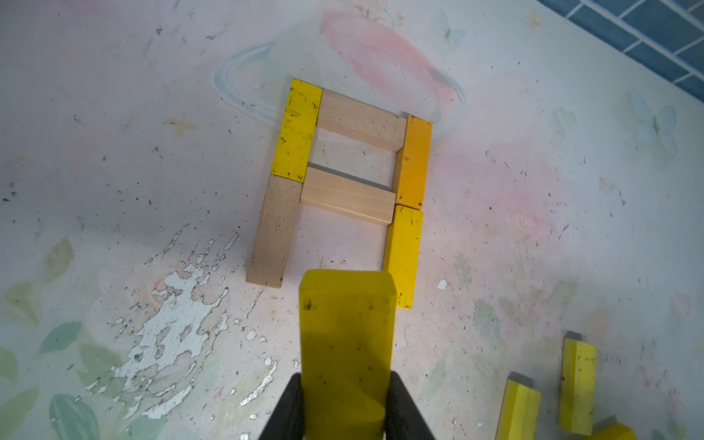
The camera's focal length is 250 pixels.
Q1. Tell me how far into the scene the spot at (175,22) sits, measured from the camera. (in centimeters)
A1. Estimated at 22.3 centimeters.

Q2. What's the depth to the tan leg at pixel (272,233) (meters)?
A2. Looks like 0.210 meters.

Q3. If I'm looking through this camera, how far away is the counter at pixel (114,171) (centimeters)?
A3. 19.8 centimeters from the camera.

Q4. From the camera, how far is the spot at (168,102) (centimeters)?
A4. Estimated at 21.4 centimeters.

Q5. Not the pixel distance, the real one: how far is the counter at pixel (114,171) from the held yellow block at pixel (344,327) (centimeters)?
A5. About 23.4 centimeters apart.

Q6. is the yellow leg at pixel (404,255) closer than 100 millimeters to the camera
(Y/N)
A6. N.

